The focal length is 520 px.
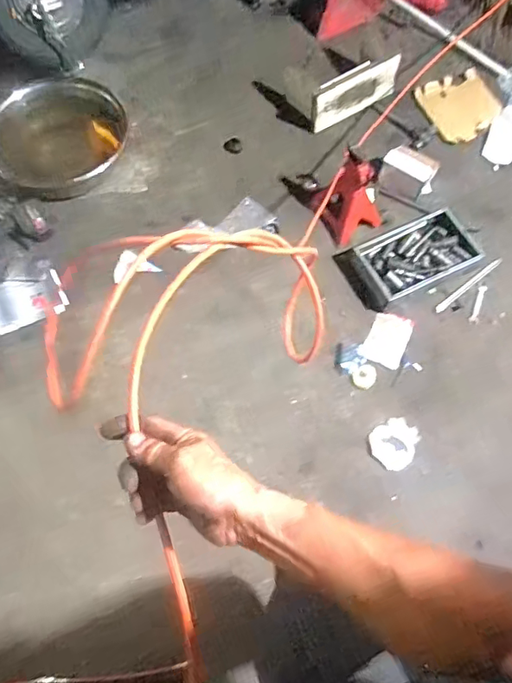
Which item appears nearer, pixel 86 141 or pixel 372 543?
pixel 372 543

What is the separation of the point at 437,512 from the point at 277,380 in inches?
21.69

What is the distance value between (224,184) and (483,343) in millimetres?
966

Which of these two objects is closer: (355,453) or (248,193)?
(355,453)

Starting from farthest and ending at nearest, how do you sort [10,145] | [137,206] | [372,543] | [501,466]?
[137,206] → [10,145] → [501,466] → [372,543]

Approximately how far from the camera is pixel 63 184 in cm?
158.9

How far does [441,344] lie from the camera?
1519 mm

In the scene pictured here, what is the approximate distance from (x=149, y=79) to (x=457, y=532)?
5.563ft

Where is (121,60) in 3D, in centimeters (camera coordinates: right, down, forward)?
(-44.8, -93.7, 171.6)

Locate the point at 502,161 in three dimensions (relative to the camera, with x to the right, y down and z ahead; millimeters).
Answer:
(846, -620, 1771)

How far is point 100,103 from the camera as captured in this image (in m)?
1.60

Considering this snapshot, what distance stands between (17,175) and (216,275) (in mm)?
681

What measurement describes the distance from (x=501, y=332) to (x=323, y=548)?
134.2cm

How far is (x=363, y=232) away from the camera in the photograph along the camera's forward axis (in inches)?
63.45

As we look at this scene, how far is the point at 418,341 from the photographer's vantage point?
1506 mm

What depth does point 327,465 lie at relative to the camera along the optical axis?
1.46 meters

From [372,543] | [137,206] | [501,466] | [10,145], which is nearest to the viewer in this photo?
[372,543]

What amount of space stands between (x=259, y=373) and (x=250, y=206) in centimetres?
59.8

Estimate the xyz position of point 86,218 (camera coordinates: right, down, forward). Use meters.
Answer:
(-0.538, -0.392, 1.639)

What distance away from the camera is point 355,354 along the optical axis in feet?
4.78

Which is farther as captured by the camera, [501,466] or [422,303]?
[422,303]

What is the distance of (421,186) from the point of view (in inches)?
64.87

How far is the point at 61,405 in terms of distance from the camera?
1.48m
